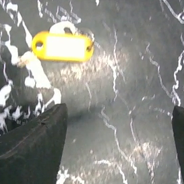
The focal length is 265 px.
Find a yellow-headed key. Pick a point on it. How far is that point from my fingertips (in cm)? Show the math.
Where the fingertips would meet: at (119, 111), depth ~ 14.9 cm
Yellow-headed key: at (61, 46), depth ~ 20.9 cm
Forward = object depth - fingertip depth = 20.9 - 14.9 = 6.0 cm
Right of the fingertips ~ -4.6 cm
Down from the fingertips ~ -4.5 cm
Straight-line distance = sqrt(forward**2 + right**2 + down**2) = sqrt(6.0**2 + (-4.6)**2 + (-4.5)**2) = 8.8 cm
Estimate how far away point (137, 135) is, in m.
0.239
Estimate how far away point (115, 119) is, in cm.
23.2
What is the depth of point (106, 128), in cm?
22.9
